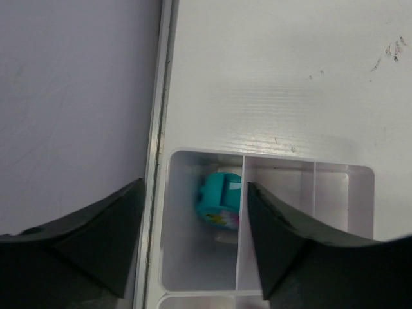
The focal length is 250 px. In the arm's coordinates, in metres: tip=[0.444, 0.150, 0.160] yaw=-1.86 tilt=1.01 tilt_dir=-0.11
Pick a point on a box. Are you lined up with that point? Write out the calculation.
Box: pixel (269, 159)
Going straight down, the gripper lands at: (222, 184)
Gap right in the picture ≈ 0.041 m
Gap up in the picture ≈ 0.020 m
Picture right, in the arm's axes = (cos(yaw), sin(yaw)) = (cos(-1.86), sin(-1.86)) = (-0.285, -0.958)
Picture up, in the arm's axes = (-sin(yaw), cos(yaw)) = (0.958, -0.285)
Move = gap right × picture right + gap up × picture up = 0.041 × (-0.285, -0.958) + 0.020 × (0.958, -0.285) = (0.007, -0.045) m
Target = tip + move = (0.444, 0.150) + (0.007, -0.045) = (0.451, 0.105) m
Distance to move = √(0.007² + (-0.045)²) = 0.046 m
Lined up (within 0.02 m)? 0.046 ≥ 0.02, so no
